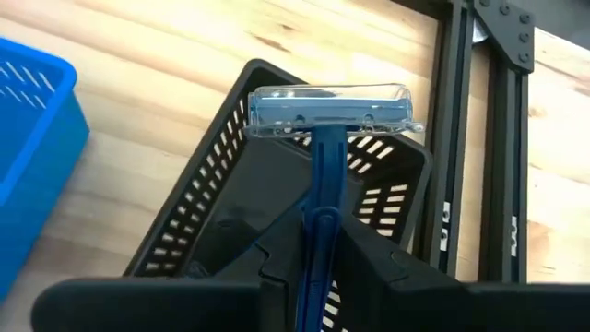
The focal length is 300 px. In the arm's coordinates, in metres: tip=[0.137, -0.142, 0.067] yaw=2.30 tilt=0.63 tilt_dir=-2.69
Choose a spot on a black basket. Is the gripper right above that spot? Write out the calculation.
Black basket: pixel (230, 217)
Going straight down, the gripper lands at: (283, 228)
Gap right in the image ≈ -0.034 m
Gap up in the image ≈ 0.006 m
Image right, in the arm's axes = (cos(yaw), sin(yaw)) = (cos(2.30), sin(2.30)) = (-0.666, 0.746)
Image up, in the arm's axes = (-sin(yaw), cos(yaw)) = (-0.746, -0.666)
Move = gap right × image right + gap up × image up = -0.034 × (-0.666, 0.746) + 0.006 × (-0.746, -0.666) = (0.018, -0.029) m
New position = tip + move = (0.137, -0.142) + (0.018, -0.029) = (0.155, -0.171) m
Length of the move = √(0.018² + (-0.029)²) = 0.034 m
Lined up (within 0.02 m)? 0.034 ≥ 0.02, so no
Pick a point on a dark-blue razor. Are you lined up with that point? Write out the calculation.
Dark-blue razor: pixel (324, 138)
Going straight down, the gripper lands at: (283, 228)
Gap right in the image ≈ -0.010 m, after correcting for the viewing angle (in raw pixels, the point is right of the landing spot)
Gap up in the image ≈ 0.017 m
Image right, in the arm's axes = (cos(yaw), sin(yaw)) = (cos(2.30), sin(2.30)) = (-0.666, 0.746)
Image up, in the arm's axes = (-sin(yaw), cos(yaw)) = (-0.746, -0.666)
Move = gap right × image right + gap up × image up = -0.010 × (-0.666, 0.746) + 0.017 × (-0.746, -0.666) = (-0.006, -0.019) m
New position = tip + move = (0.137, -0.142) + (-0.006, -0.019) = (0.131, -0.161) m
Length of the move = √((-0.006)² + (-0.019)²) = 0.01992 m
Lined up (within 0.02 m)? 0.01992 < 0.02, so yes
